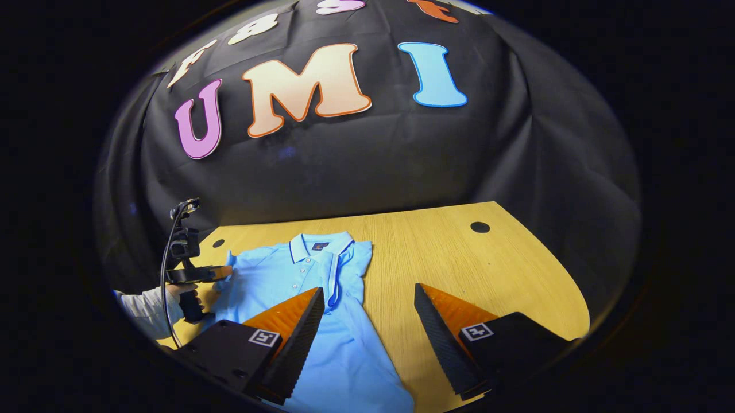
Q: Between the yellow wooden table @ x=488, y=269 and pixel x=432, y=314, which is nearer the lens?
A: When pixel x=432, y=314 and the yellow wooden table @ x=488, y=269 are compared by distance to the camera, the closer is pixel x=432, y=314.
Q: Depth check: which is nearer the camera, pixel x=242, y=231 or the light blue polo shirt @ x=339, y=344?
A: Weighing pixel x=242, y=231 against the light blue polo shirt @ x=339, y=344 for camera distance, the nearer is the light blue polo shirt @ x=339, y=344.
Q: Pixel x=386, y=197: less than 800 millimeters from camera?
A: yes
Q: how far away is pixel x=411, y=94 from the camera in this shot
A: In this image, the depth of pixel x=411, y=94 is roughly 396 millimeters.
